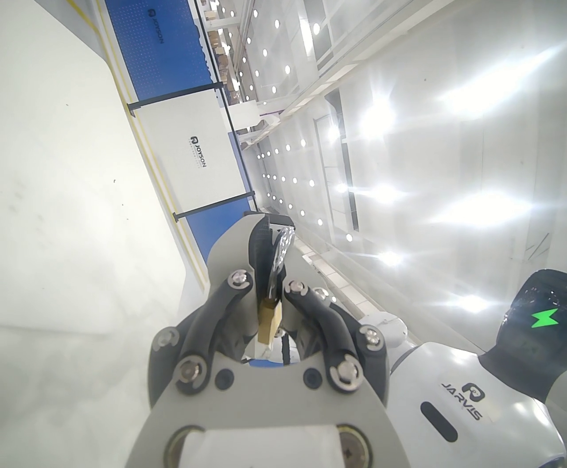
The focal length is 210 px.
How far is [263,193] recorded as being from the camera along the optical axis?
24.985ft

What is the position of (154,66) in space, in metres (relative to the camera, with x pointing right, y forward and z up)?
(-1.454, 2.415, 2.004)

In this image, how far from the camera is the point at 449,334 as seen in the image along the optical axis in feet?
13.568

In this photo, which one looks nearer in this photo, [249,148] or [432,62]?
[432,62]

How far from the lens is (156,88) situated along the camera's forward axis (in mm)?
2495

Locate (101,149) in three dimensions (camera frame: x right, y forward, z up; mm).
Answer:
(-308, 357, 149)

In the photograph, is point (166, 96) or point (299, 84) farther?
point (299, 84)

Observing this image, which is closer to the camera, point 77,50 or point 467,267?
point 77,50

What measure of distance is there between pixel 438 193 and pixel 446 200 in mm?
184

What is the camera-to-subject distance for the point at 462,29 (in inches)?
97.00

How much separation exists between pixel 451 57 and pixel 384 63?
1.098 m

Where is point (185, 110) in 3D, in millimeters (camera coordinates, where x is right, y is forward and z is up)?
(-1150, 2636, 1564)

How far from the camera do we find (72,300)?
0.695 ft

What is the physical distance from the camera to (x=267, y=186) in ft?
24.909

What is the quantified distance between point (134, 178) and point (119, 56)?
308.0cm

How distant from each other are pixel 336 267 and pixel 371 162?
3.348 m

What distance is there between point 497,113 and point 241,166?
355.5cm

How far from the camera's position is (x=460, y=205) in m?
3.322

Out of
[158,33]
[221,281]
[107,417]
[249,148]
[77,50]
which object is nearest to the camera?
[221,281]

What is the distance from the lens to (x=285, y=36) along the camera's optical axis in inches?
189.36

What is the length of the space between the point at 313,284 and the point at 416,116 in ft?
14.754

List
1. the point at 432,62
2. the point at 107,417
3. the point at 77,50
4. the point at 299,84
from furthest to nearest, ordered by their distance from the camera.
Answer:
the point at 299,84 → the point at 432,62 → the point at 77,50 → the point at 107,417

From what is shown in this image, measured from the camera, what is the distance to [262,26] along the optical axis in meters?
5.307
